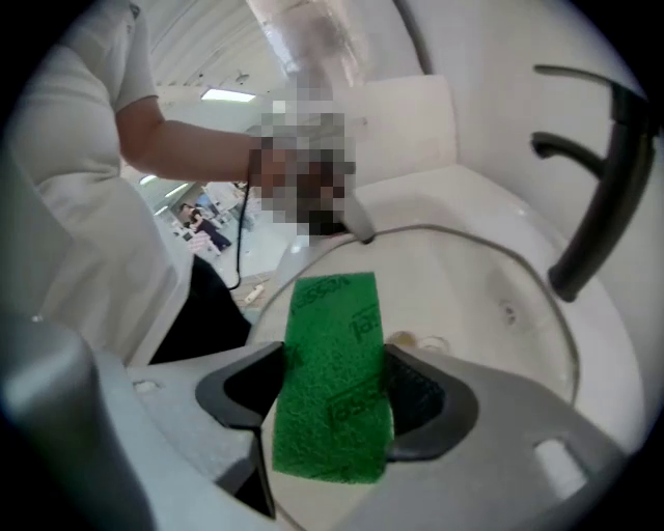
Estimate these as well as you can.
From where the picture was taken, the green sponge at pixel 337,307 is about 0.098 metres away.
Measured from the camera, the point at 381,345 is 0.084 metres away.
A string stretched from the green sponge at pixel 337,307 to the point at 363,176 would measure 0.398 metres.
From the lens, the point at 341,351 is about 0.086 metres away.
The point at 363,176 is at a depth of 0.384 metres.
